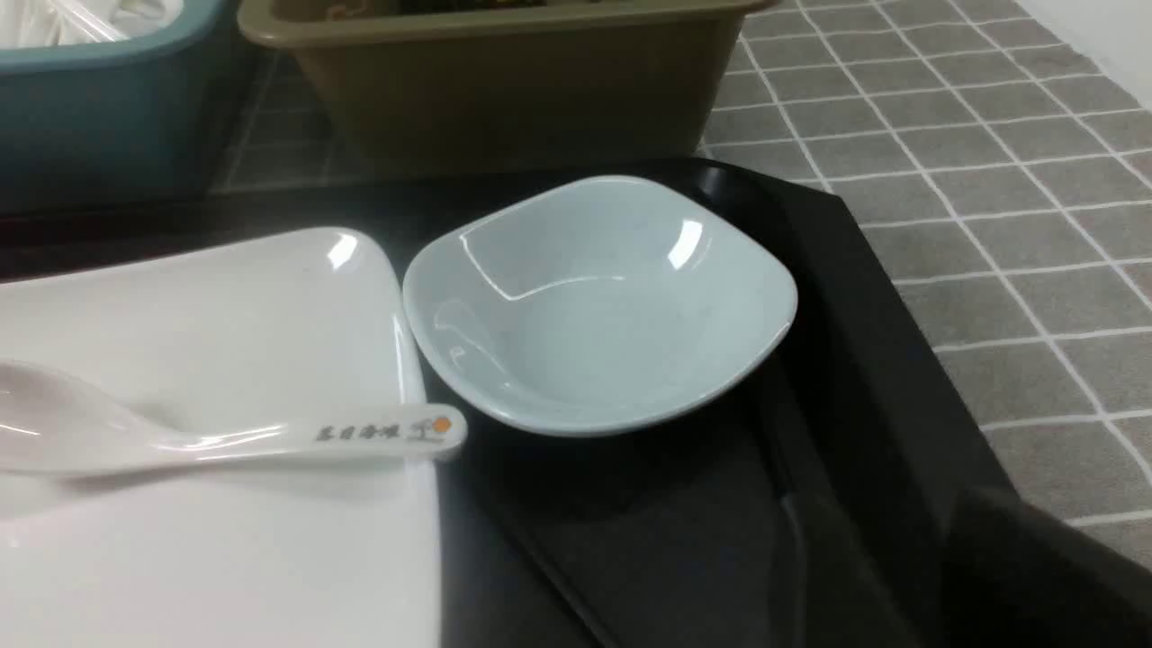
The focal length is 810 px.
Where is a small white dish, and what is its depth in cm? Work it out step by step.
Position in the image: (598, 304)
Edge pixels: (437, 371), (760, 246)
Apparent size = sqrt((760 - 437)^2 + (371 - 246)^2) = 346 px
Physical size: about 12.7 cm
Distance = focal length * physical size / apparent size = 810 * 12.7 / 346 = 29.7 cm
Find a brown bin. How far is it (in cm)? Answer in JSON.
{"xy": [470, 86], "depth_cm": 33.3}
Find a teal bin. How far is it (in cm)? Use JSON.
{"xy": [118, 109], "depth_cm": 33.1}
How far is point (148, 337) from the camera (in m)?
0.316
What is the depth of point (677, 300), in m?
0.318
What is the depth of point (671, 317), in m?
0.311
